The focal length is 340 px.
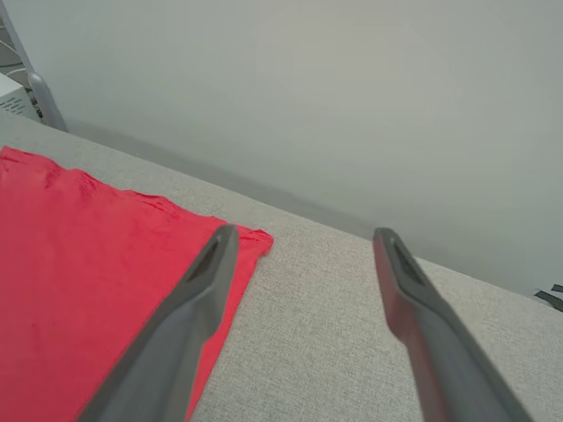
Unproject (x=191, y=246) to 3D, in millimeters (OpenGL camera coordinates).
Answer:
(-92, -37, -357)

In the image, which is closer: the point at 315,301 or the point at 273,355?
the point at 273,355

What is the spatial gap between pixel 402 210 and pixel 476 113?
0.689 ft

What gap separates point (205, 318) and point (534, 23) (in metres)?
0.43

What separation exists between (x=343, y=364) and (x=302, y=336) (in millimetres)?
42

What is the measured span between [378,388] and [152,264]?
0.23 meters

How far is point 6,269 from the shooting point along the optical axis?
318mm

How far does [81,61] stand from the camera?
65.0 cm

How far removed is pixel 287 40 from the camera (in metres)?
0.45

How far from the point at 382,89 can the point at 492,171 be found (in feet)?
0.64

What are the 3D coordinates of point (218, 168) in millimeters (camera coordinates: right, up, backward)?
(-130, 88, -711)

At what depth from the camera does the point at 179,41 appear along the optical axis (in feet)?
1.72

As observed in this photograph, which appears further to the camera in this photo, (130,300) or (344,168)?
(344,168)

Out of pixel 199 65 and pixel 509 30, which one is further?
pixel 199 65

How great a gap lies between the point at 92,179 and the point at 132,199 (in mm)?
57

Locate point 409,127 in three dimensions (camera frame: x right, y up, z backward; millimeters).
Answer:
(179, 117, -471)

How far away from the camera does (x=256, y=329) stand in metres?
0.31

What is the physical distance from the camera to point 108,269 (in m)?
0.33

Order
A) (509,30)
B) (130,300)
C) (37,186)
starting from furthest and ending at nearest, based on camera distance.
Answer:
(37,186) → (509,30) → (130,300)

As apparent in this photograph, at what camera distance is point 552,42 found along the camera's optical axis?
33.4 cm

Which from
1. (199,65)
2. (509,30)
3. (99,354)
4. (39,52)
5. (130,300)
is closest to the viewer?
(99,354)

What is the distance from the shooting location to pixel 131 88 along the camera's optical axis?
644 mm

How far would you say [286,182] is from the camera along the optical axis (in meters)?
0.66
